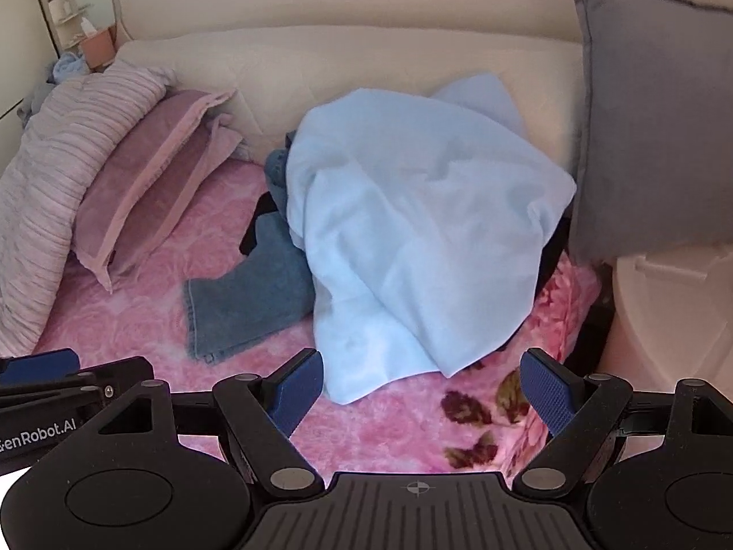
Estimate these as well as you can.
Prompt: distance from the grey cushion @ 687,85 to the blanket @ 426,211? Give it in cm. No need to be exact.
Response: 39 centimeters

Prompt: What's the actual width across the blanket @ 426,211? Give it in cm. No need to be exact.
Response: 34 centimeters

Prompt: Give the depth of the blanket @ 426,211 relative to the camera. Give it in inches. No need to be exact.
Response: 19 inches

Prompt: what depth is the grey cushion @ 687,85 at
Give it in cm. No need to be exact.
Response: 45 centimeters

